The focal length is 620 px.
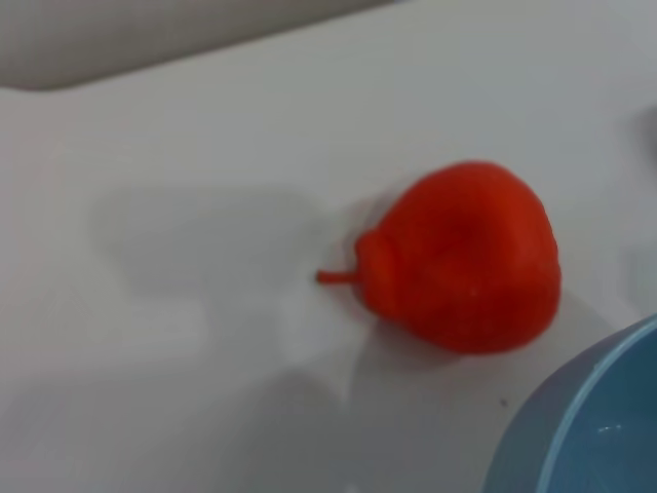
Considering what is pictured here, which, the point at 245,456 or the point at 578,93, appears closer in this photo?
the point at 245,456

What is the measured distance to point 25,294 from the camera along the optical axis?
270 millimetres

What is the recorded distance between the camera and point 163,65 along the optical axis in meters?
0.328

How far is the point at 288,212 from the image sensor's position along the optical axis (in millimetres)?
305

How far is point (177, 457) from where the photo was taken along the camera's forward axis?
255mm

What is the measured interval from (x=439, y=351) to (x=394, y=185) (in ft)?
0.287

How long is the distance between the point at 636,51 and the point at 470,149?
0.455 feet

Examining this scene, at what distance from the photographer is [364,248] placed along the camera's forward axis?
0.912ft

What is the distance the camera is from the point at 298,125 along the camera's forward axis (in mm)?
325

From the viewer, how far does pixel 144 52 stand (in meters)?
0.342

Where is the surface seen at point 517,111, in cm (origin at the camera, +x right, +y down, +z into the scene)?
(10.9, -7.7, 35.2)

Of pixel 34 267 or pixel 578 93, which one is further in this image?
pixel 578 93

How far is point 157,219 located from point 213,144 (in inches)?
1.92

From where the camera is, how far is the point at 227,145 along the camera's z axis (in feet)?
1.029

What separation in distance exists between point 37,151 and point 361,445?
0.201 meters

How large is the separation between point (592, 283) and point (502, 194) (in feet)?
0.340

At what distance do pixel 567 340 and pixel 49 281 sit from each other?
9.42 inches

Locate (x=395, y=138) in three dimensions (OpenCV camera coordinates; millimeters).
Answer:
(39, -59, 332)

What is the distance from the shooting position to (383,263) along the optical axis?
272 mm

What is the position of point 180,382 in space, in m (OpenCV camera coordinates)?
(-0.060, 0.057, 0.266)

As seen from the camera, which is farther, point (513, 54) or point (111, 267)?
point (513, 54)
